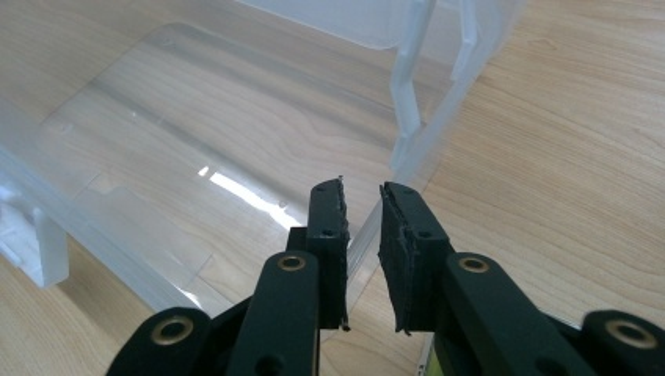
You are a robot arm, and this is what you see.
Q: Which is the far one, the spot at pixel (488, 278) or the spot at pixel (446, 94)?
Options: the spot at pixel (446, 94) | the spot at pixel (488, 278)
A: the spot at pixel (446, 94)
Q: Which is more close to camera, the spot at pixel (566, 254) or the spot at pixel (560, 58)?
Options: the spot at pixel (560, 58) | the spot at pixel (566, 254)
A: the spot at pixel (566, 254)
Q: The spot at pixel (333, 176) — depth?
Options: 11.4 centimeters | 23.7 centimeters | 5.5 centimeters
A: 23.7 centimeters
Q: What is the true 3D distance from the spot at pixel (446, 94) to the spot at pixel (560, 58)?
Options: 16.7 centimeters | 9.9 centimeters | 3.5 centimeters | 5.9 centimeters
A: 9.9 centimeters
